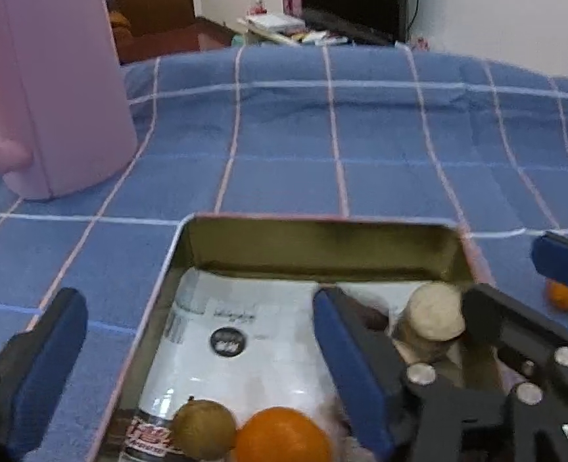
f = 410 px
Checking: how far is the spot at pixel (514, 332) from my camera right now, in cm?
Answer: 10.9 cm.
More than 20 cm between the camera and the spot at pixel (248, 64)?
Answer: Yes.
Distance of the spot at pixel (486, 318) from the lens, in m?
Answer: 0.124 m.
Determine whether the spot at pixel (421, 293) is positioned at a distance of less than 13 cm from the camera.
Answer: No.
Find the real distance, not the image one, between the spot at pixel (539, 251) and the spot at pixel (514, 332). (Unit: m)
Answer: 0.059 m.
